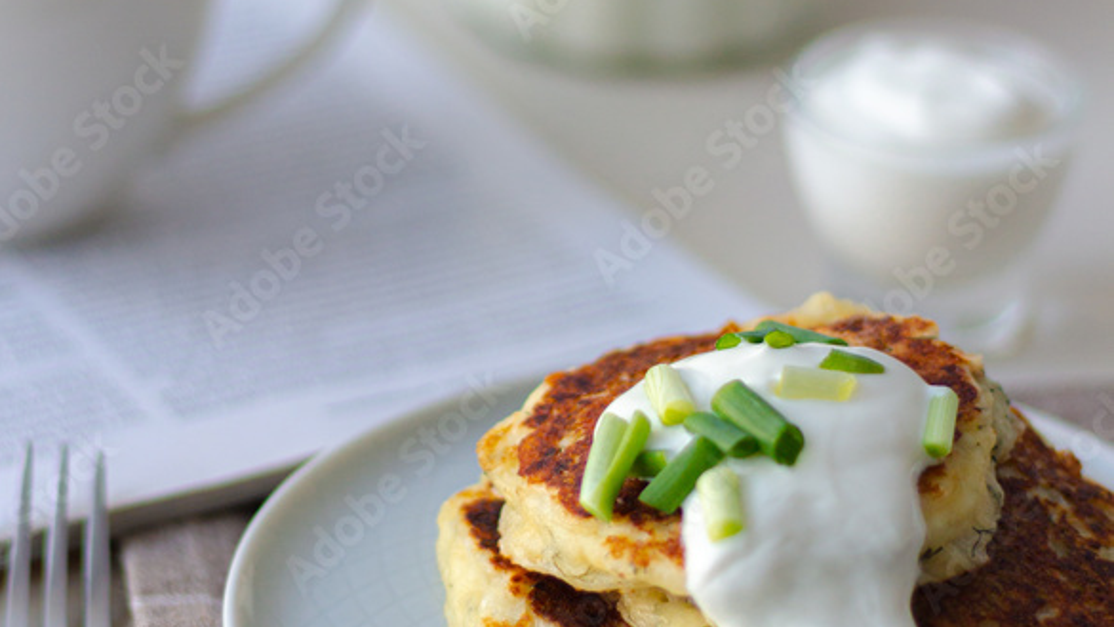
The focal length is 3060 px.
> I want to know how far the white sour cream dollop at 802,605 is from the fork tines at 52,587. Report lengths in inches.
5.2
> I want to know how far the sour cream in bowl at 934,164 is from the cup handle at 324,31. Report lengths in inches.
5.5
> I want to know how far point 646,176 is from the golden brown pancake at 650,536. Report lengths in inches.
9.3
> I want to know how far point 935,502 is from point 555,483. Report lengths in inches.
2.2
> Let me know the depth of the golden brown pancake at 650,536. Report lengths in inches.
17.2
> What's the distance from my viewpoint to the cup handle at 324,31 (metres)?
0.645
